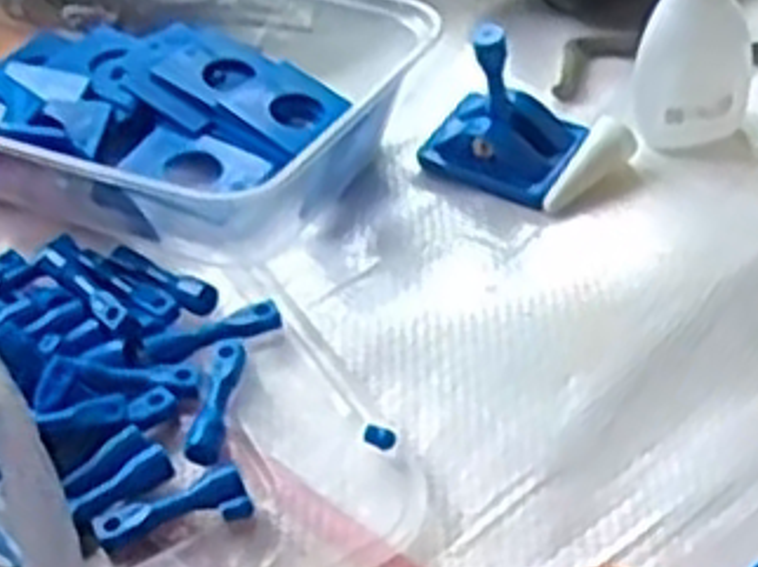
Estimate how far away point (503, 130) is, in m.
0.394
